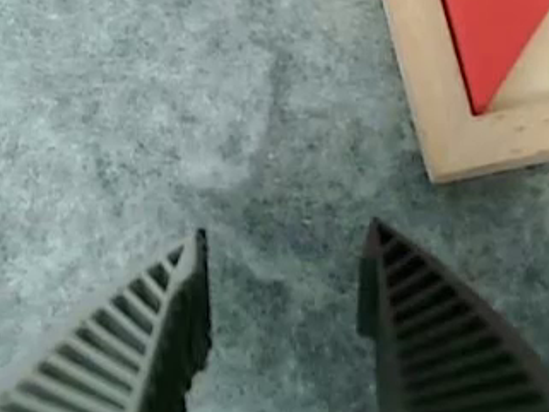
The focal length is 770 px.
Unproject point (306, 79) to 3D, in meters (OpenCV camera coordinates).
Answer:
(0.006, -0.023, 0.137)

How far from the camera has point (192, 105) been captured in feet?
0.459

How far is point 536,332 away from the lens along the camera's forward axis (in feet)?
0.417

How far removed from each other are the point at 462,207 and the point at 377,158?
0.017 m

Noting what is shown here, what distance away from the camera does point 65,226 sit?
141 millimetres

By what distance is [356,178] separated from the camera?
0.134 m

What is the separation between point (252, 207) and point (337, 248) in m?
0.017

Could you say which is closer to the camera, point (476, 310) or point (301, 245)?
point (476, 310)

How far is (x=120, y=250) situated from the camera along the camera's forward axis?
139 mm

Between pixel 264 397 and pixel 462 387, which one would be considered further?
pixel 264 397

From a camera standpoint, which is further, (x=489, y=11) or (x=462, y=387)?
(x=489, y=11)

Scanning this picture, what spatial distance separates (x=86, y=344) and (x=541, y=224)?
76 mm

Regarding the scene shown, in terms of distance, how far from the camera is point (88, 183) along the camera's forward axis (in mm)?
141

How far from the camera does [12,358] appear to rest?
0.139 m

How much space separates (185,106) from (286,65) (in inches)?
0.78

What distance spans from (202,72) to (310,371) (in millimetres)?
56

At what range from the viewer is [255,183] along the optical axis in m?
0.137

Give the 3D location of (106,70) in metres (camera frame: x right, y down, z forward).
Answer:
(-0.031, -0.025, 0.143)

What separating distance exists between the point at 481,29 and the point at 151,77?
60mm

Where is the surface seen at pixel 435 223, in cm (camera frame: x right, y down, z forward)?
(2.7, 0.3, 13.1)

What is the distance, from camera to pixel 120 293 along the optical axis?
10.8cm
